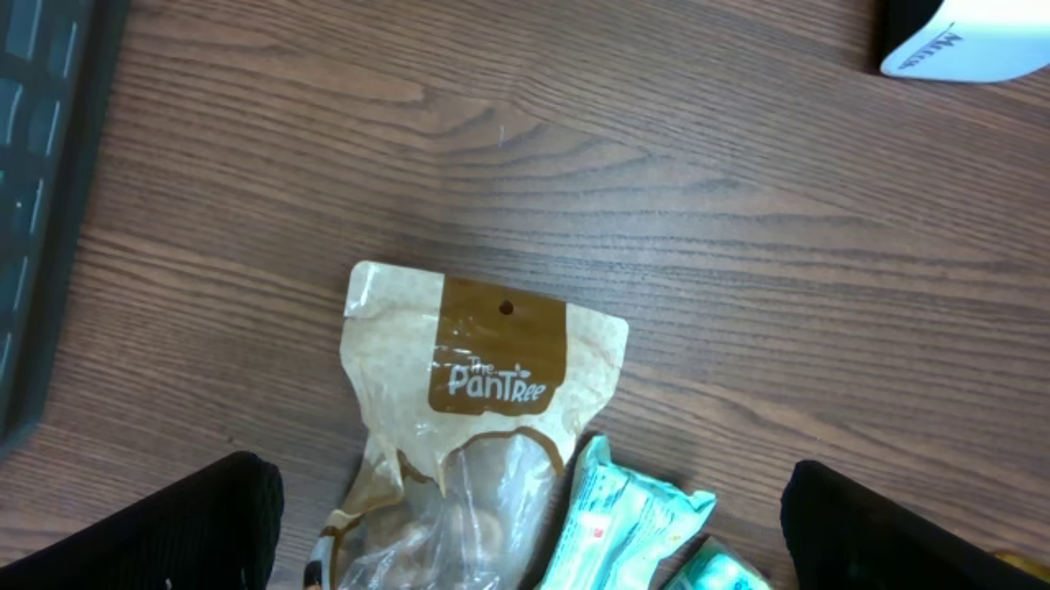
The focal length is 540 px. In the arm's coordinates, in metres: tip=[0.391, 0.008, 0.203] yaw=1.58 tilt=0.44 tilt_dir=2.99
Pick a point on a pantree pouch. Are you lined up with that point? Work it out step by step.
Pantree pouch: pixel (484, 394)
Spot straight below the gripper: (499, 361)
Offset right in the image ≈ -0.007 m
Offset up in the image ≈ -0.015 m
Image right, in the arm's axes = (cos(yaw), sin(yaw)) = (cos(1.58), sin(1.58)) = (-0.009, 1.000)
Image up, in the arm's axes = (-sin(yaw), cos(yaw)) = (-1.000, -0.009)
Move = offset right × image right + offset up × image up = -0.007 × (-0.009, 1.000) + (-0.015) × (-1.000, -0.009) = (0.015, -0.007) m
New position = tip + move = (0.391, 0.008) + (0.015, -0.007) = (0.406, 0.001) m
Length of the move = √(0.015² + (-0.007)²) = 0.017 m
Lined up (within 0.02 m)? 0.017 < 0.02, so yes
